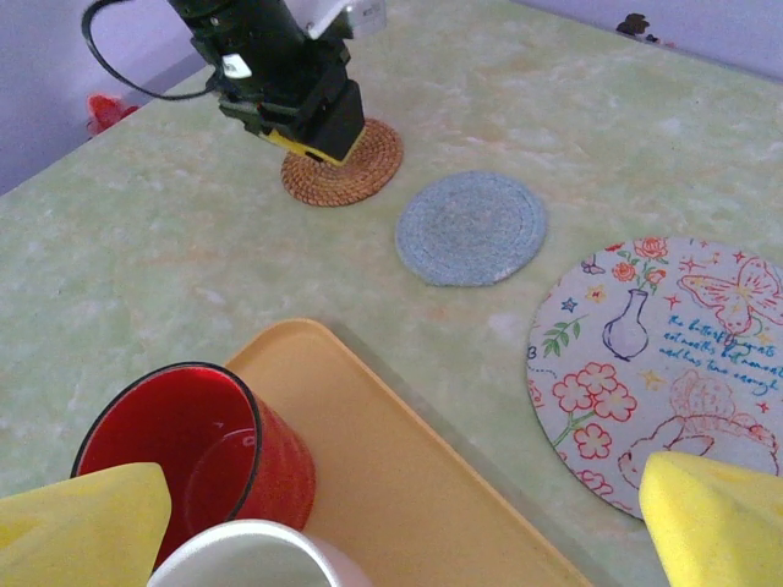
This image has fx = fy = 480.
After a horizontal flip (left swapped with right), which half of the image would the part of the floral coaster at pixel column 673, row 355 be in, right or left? left
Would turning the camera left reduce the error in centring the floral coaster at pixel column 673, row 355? no
